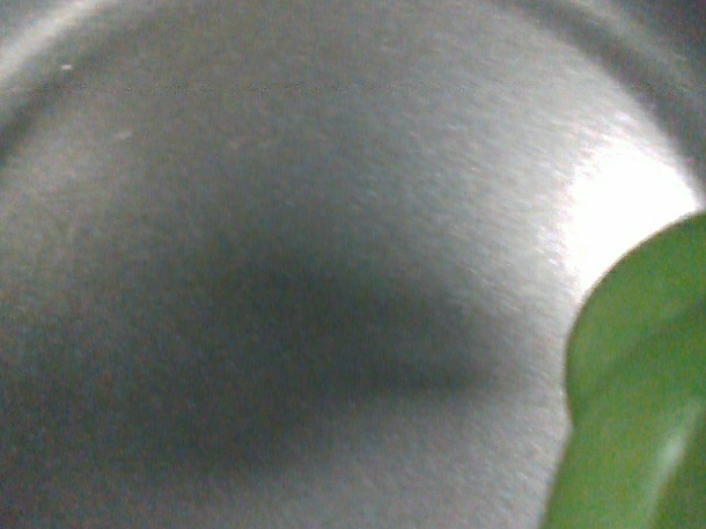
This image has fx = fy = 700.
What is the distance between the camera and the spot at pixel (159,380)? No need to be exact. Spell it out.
fifteen centimetres
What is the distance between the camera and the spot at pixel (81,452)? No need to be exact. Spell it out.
fifteen centimetres
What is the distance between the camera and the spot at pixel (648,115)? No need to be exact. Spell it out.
fourteen centimetres
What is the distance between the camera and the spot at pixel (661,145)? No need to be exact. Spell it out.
fourteen centimetres
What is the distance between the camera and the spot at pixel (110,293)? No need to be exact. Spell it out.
fifteen centimetres
